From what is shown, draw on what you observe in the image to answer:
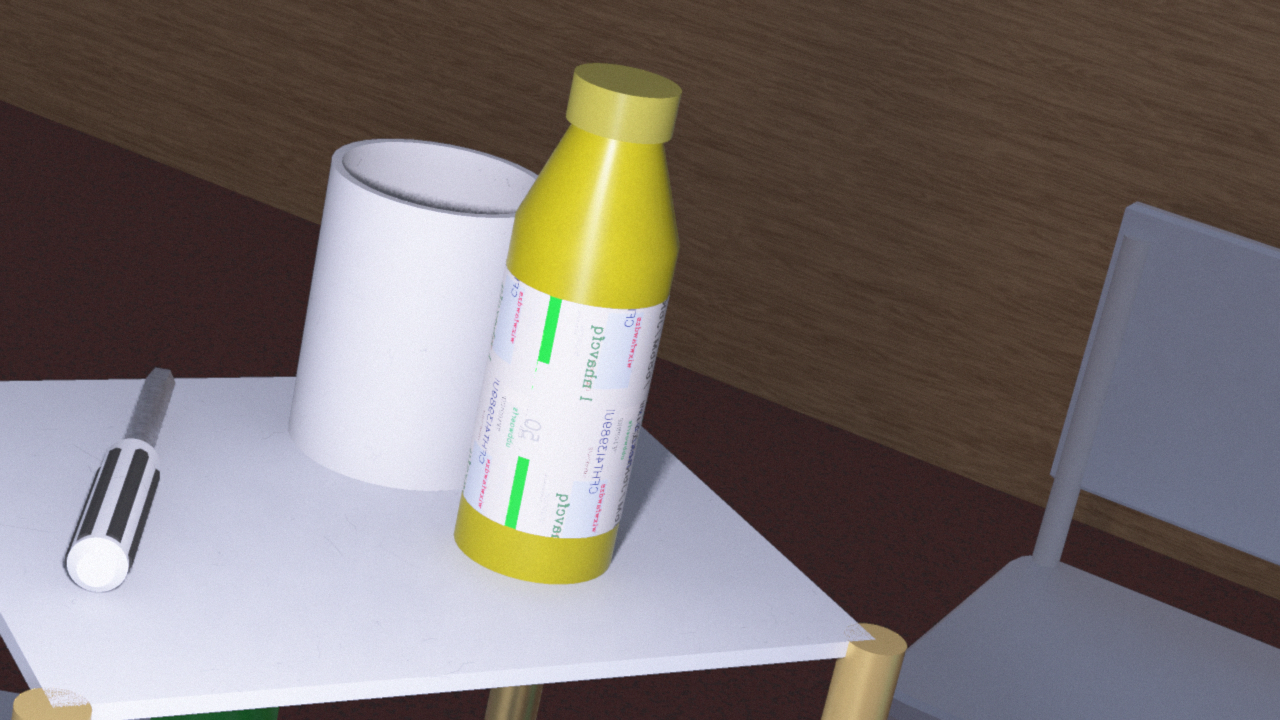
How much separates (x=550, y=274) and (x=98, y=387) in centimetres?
17.6

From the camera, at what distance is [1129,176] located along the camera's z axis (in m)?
3.755

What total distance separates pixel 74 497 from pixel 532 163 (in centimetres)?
356.5

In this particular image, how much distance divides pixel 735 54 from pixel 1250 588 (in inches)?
45.76

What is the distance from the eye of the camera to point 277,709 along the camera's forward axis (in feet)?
3.895

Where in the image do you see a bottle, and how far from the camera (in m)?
(575, 337), 0.687 m

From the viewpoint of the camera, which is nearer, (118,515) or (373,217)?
(118,515)

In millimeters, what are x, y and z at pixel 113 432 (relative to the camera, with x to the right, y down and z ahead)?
(-158, 22, 751)

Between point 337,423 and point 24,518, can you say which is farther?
point 337,423

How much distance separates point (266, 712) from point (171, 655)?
0.550 m

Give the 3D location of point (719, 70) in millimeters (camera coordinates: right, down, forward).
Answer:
(128, -468, 4042)

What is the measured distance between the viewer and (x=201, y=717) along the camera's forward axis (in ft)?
3.801

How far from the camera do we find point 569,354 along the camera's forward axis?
0.689 metres

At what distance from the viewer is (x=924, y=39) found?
3861mm

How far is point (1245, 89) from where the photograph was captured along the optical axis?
11.948 ft

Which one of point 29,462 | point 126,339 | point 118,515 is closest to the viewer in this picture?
point 118,515

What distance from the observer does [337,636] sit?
66.2 centimetres

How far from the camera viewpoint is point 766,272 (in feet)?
13.403
